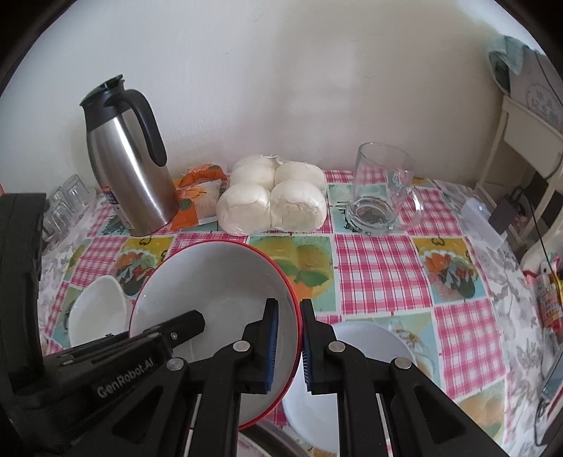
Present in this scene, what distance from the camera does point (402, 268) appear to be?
26.1cm

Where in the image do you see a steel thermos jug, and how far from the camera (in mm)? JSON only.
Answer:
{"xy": [130, 168], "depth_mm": 249}

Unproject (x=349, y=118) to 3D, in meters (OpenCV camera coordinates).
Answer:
(0.130, -0.259, 0.365)

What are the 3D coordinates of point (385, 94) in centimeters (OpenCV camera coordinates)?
(19.7, -30.2, 31.2)

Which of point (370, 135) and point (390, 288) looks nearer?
point (390, 288)

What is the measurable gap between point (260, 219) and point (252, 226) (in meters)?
0.018

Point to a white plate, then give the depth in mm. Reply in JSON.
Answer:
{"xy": [373, 346], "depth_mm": 166}

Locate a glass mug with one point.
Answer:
(382,190)

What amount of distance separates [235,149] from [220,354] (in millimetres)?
442

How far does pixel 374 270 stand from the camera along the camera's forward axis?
26.0cm

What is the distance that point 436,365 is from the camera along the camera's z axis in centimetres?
17.5

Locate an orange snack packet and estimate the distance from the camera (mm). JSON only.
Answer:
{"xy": [197, 193], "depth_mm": 319}

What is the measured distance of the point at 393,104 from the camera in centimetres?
32.6

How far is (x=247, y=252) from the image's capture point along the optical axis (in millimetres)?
130

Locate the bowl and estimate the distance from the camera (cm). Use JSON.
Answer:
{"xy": [218, 292], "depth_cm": 16.1}

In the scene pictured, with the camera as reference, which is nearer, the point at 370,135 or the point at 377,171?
the point at 377,171

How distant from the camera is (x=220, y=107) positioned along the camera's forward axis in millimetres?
352

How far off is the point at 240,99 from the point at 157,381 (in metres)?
0.443

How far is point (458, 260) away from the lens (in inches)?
10.23

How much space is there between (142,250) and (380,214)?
0.380 metres

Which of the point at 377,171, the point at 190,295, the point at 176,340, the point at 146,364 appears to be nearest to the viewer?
the point at 146,364

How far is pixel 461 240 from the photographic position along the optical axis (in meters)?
0.283
